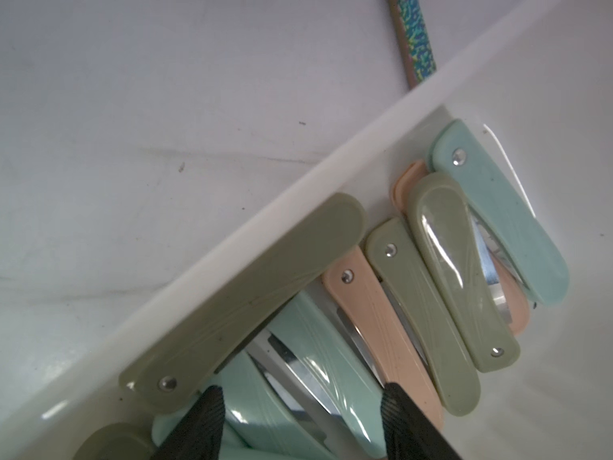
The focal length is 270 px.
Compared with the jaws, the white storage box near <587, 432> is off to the right.
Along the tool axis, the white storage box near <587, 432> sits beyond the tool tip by 0.3 in.
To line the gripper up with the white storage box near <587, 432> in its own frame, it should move 5.1 in right and 1.3 in down.
